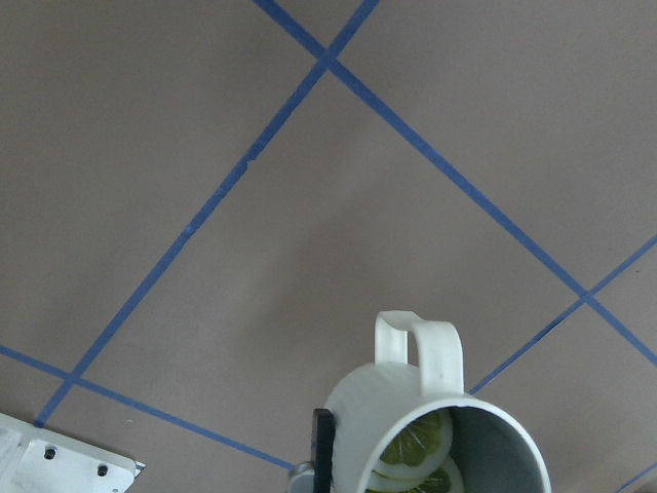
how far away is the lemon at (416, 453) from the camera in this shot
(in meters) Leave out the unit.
0.263
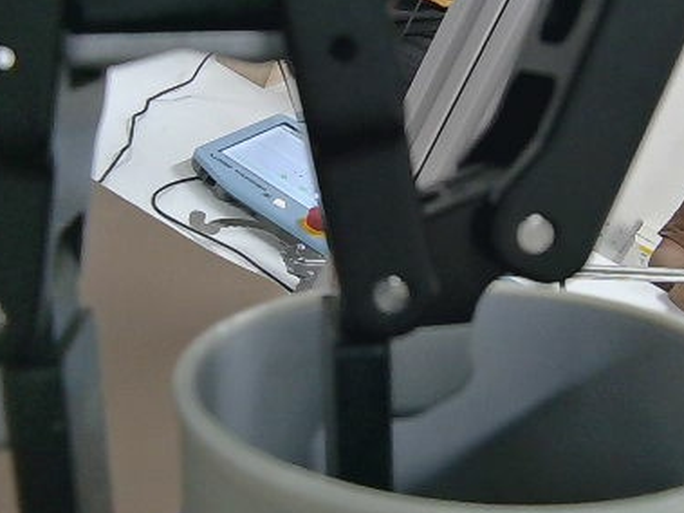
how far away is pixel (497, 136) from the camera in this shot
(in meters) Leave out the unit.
0.112
